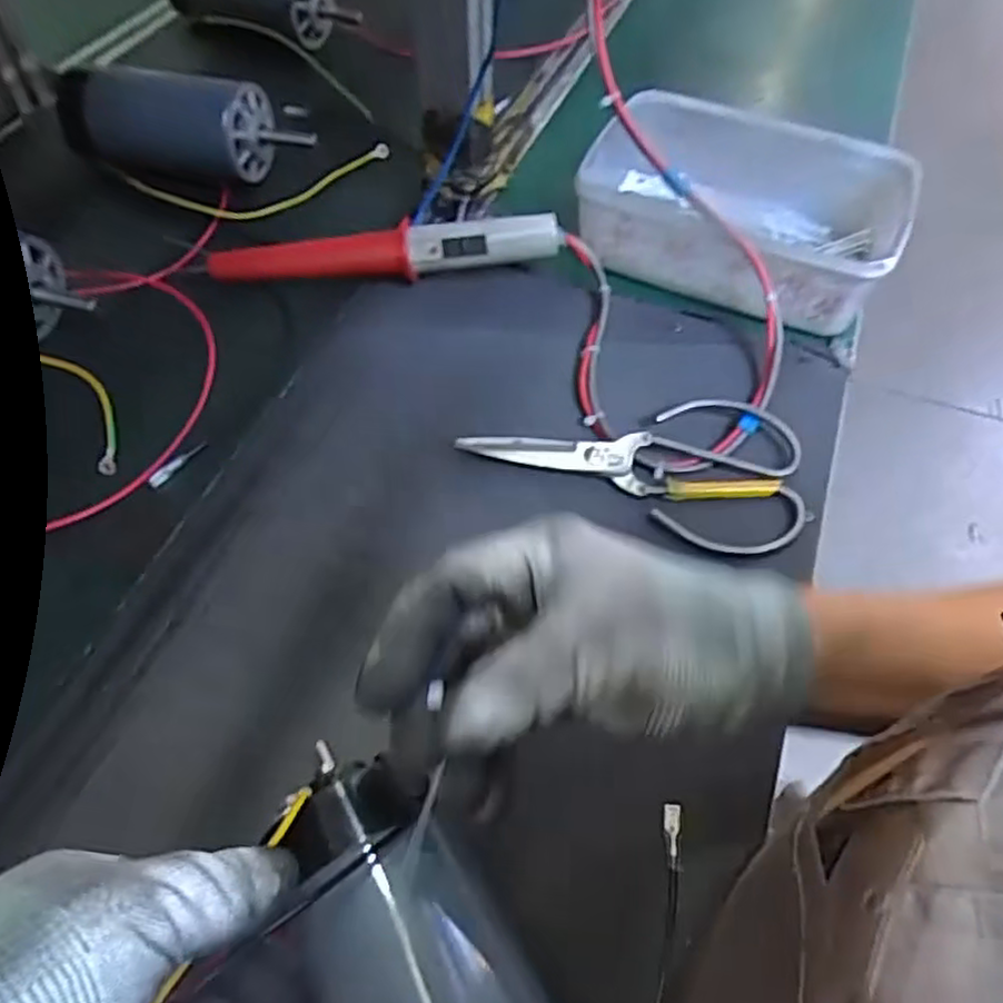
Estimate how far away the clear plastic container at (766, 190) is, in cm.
56.4
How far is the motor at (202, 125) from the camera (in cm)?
64.2
